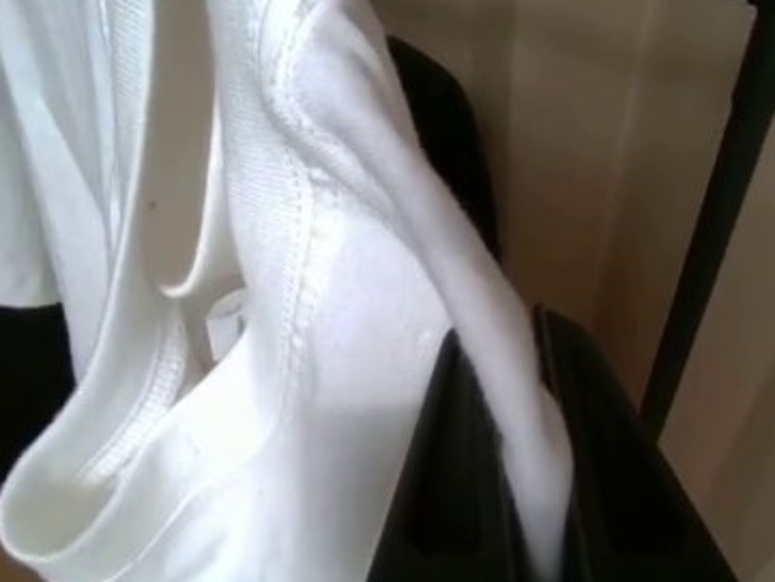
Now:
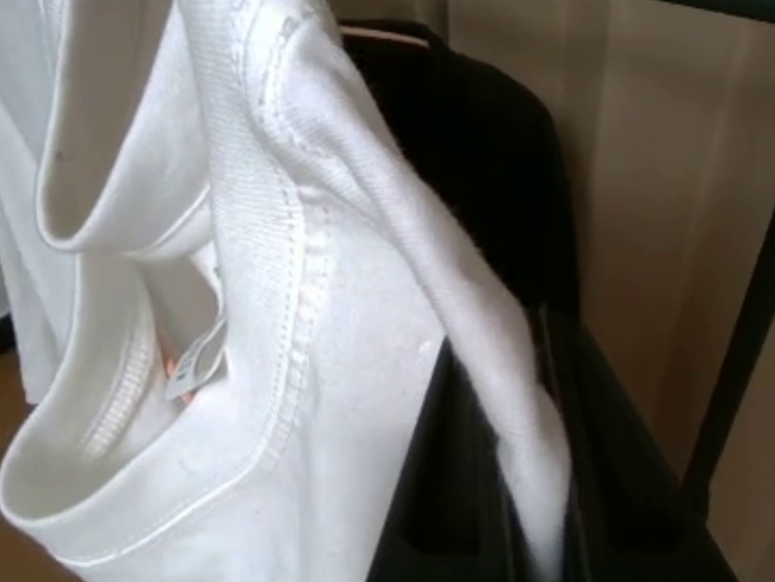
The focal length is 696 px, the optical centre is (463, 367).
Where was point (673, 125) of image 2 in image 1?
[587, 97]
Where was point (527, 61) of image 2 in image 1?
[433, 33]
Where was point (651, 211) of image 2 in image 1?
[569, 186]
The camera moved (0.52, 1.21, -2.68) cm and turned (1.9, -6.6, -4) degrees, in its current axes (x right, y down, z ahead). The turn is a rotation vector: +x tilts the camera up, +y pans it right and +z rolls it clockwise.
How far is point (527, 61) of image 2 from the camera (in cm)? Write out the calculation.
Same point in image 1: (433, 33)
Lens distortion: small
Without the rotation = (433, 33) rotated by (-1.9, 6.6, 4) degrees = (535, 61)
Disparity in x = 535 - 527 = 8 px, too small to triangulate
Estimated depth ~ 72.7 cm
